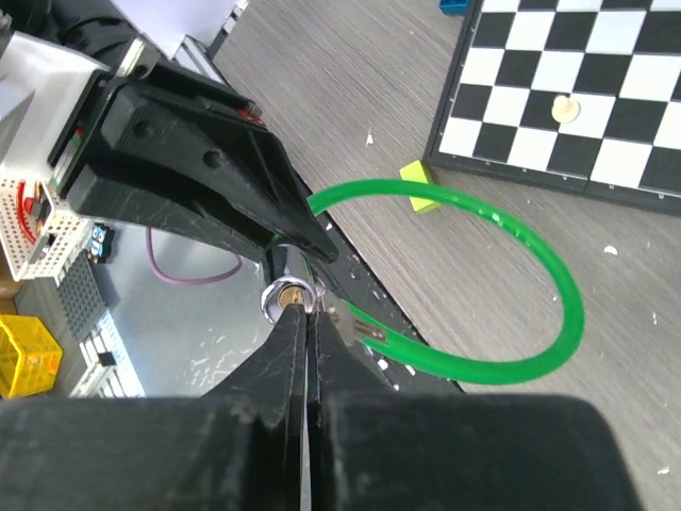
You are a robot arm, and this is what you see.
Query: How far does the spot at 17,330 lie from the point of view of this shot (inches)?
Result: 96.0in
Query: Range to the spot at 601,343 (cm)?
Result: 41.4cm
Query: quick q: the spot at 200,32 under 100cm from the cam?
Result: Yes
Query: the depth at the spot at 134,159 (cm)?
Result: 19.3cm
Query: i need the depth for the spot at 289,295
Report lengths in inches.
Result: 6.3in
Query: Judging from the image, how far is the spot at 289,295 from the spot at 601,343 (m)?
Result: 0.360m
